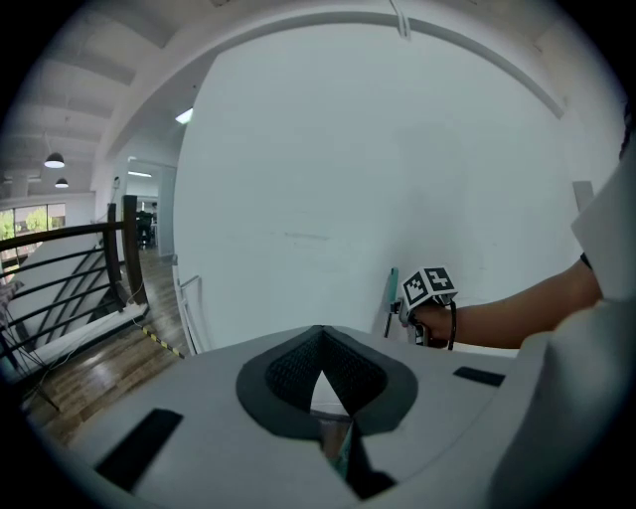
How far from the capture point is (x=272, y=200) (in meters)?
0.452

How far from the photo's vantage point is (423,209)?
37.3cm

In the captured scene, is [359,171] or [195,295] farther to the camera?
[195,295]

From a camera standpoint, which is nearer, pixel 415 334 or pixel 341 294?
pixel 415 334

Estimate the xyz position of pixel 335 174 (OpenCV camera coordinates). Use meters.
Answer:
(0.048, -0.229, 0.404)

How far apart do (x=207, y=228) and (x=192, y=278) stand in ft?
0.773

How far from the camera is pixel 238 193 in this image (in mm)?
469

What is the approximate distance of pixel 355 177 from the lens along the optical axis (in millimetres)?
395

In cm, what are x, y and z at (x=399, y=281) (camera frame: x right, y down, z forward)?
(24.7, 8.7, 42.2)

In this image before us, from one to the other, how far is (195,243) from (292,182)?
1.655 ft

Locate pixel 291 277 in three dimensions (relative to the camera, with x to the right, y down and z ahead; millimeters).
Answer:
(-90, 81, 487)

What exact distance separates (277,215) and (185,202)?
0.485 metres

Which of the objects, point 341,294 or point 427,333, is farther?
point 341,294

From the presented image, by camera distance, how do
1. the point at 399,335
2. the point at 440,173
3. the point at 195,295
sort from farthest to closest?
the point at 195,295
the point at 399,335
the point at 440,173

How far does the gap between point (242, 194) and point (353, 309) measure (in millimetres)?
539

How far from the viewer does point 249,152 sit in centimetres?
43.4

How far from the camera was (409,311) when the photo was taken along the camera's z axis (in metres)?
0.262

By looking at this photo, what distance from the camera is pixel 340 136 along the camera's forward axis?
377mm

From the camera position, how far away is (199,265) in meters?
0.565

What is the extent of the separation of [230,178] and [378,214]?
51.9 cm

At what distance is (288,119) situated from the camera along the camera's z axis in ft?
1.279

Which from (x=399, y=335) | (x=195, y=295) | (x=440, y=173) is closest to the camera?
(x=440, y=173)

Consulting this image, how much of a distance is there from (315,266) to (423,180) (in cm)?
41.7
